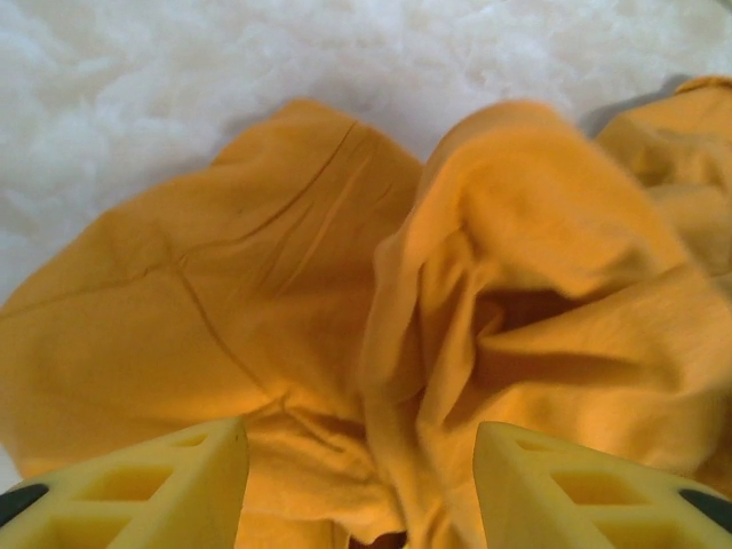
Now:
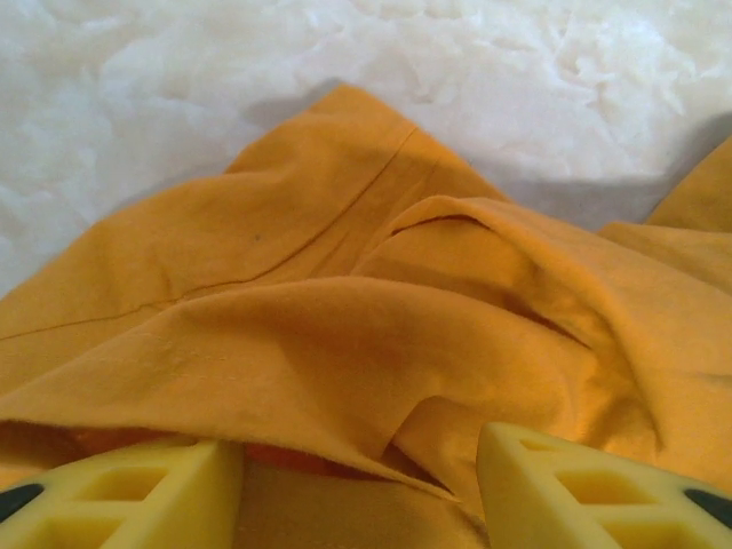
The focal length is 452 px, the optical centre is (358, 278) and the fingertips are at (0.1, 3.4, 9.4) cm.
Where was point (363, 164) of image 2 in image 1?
[319, 151]
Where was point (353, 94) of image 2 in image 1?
[305, 105]
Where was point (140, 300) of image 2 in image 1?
[146, 264]
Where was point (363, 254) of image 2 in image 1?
[327, 217]
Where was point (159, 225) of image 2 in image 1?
[156, 211]
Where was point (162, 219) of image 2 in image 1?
[158, 206]
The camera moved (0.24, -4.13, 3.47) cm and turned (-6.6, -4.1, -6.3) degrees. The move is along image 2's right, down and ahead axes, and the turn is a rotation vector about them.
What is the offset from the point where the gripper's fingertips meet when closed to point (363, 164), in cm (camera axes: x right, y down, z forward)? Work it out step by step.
Match in image 1: (319, 151)
Lens distortion: small
Without the rotation = (319, 151) rotated by (6.6, 4.1, 6.3) degrees = (368, 91)
Parallax in y = 91 - 164 = -73 px
Pixels from centre = 91 - 278 = -187 px
Depth = (focal length × move down - pixels from centre × move ahead) / parallax = (452 × (-4.13) - (-187) × 3.47) / (-73) = (-1866.76 - (-648.89)) / (-73) = -1217.87 / (-73) = 16.7 cm
Right of the camera = (x - centre x) × depth / focal length = (363 - 358) × 16.7 / 452 = 0.2 cm
Down from the camera = (y - centre y) × depth / focal length = (164 - 278) × 16.7 / 452 = -4.2 cm
Offset = (right, down, depth) - fingertips = (0.2, -4.2, 16.7) - (0.1, 3.4, 9.4) = (0.1, -7.6, 7.3) cm
Would closing now pinch that exact spot? no
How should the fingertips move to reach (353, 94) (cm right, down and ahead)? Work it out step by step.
Match in image 1: (305, 105)
Lens distortion: small
Without the rotation = (305, 105) rotated by (6.6, 4.1, 6.3) degrees = (359, 40)
Parallax in y = 40 - 94 = -54 px
Pixels from centre = 40 - 278 = -238 px
Depth = (focal length × move down - pixels from centre × move ahead) / parallax = (452 × (-4.13) - (-238) × 3.47) / (-54) = (-1866.76 - (-825.86)) / (-54) = -1040.9 / (-54) = 19.3 cm
Right of the camera = (x - centre x) × depth / focal length = (353 - 358) × 19.3 / 452 = -0.2 cm
Down from the camera = (y - centre y) × depth / focal length = (94 - 278) × 19.3 / 452 = -7.9 cm
Offset = (right, down, depth) - fingertips = (-0.2, -7.9, 19.3) - (0.1, 3.4, 9.4) = (-0.3, -11.3, 9.9) cm
Would closing now pinch that exact spot? no
